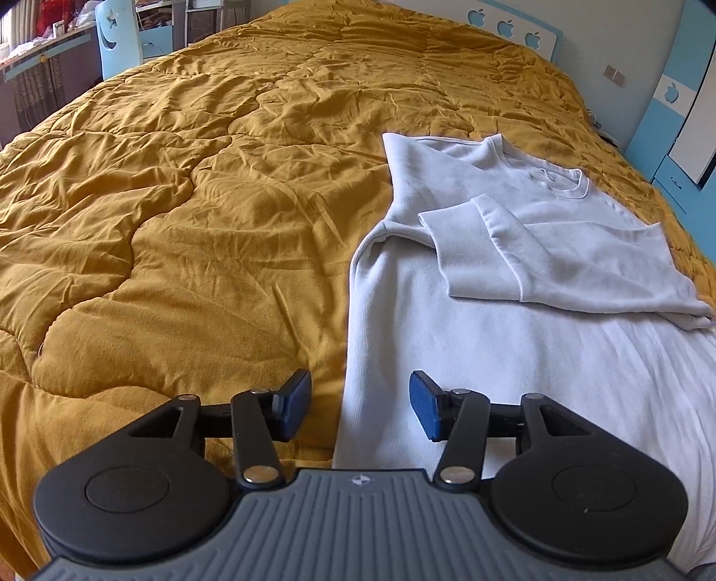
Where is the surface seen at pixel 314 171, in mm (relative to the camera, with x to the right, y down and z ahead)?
(-45, -125, 310)

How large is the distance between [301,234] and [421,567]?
225mm

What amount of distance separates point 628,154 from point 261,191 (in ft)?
8.13

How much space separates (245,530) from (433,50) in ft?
5.24

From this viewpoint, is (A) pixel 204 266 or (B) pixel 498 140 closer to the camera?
(A) pixel 204 266

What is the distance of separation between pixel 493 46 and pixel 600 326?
63.22 inches

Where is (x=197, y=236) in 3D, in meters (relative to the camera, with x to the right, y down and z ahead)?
(-0.112, -0.043, 0.208)

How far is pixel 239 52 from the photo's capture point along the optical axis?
71.1 centimetres

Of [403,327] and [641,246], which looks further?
[641,246]

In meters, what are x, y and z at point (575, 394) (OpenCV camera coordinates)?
(0.125, 0.056, 0.160)

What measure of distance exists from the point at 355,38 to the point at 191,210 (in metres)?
1.29

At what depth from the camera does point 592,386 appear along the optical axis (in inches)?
6.49

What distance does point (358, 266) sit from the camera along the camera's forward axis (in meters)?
0.23

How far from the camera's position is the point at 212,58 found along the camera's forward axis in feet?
2.11

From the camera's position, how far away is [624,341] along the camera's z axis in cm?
20.1

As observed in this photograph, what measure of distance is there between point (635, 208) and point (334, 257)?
0.64m

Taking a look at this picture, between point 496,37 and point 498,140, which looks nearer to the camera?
point 498,140

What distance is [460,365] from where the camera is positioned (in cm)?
17.0

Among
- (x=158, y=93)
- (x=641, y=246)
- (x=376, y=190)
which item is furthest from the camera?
(x=158, y=93)

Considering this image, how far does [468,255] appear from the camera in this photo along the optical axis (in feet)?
0.80

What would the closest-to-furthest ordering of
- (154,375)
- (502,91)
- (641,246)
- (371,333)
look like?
(154,375)
(371,333)
(641,246)
(502,91)

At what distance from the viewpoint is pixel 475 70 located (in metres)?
1.09

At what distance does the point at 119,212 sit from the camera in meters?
0.22
